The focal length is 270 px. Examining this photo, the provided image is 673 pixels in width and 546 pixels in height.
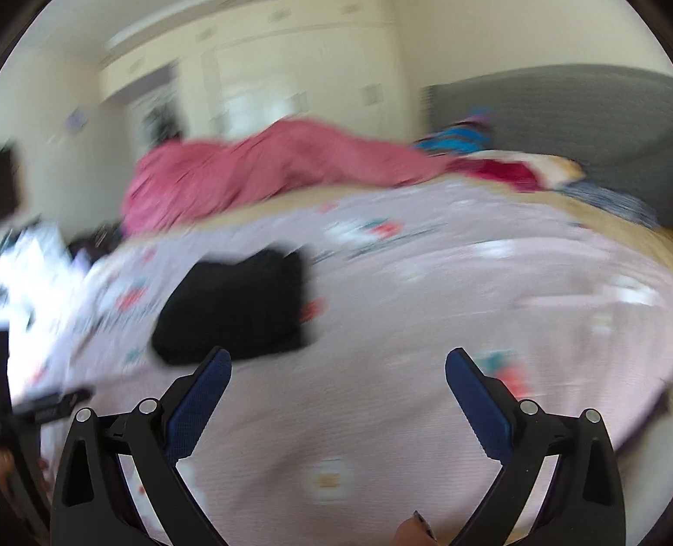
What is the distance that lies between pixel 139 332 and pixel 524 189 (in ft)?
3.66

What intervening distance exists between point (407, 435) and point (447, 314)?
0.499ft

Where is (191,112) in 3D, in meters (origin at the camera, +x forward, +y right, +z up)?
(2.095, -1.514, 1.682)

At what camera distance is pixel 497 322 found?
0.775 feet

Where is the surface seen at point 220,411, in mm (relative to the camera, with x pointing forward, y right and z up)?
(201, -106, -125)

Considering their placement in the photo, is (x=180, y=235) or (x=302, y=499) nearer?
(x=302, y=499)

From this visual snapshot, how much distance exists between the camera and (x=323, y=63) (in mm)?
2123

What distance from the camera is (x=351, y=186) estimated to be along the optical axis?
111.1 cm

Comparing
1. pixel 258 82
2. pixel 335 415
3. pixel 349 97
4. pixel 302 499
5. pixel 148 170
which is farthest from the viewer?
pixel 349 97

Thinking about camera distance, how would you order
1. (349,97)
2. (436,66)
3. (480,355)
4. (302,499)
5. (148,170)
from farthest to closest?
(349,97) → (436,66) → (148,170) → (480,355) → (302,499)

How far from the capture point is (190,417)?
0.07m

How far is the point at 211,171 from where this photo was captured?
1105mm

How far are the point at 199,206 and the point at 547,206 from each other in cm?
134.2

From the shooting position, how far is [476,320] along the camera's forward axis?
248 millimetres

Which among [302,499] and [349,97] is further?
[349,97]

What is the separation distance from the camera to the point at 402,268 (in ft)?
1.24

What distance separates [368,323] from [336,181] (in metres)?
1.11

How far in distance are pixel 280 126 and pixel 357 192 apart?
676 millimetres

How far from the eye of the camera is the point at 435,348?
224mm

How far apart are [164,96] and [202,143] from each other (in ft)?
7.56

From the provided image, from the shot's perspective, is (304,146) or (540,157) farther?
(304,146)

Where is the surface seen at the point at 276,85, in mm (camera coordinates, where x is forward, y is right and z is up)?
(2166, -616, 1912)

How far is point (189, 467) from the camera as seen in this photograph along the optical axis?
0.14 m
